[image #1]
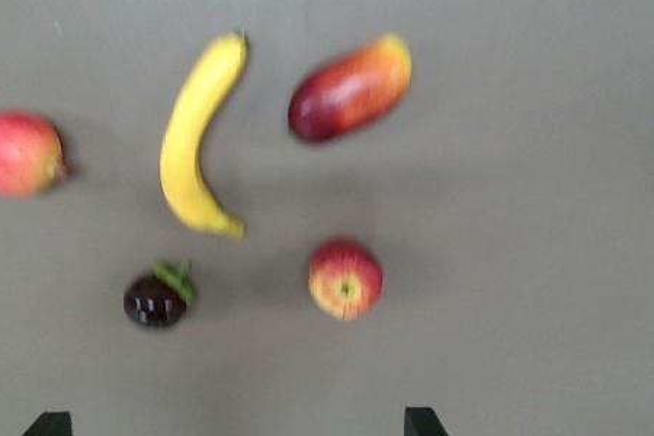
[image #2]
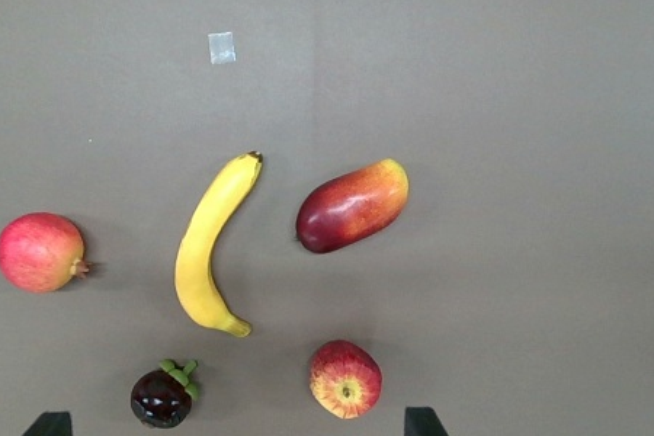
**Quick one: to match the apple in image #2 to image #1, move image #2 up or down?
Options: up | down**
up

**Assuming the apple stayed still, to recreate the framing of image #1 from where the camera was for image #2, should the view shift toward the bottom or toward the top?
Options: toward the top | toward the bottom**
toward the bottom

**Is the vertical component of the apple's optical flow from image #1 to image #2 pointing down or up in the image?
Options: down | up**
down

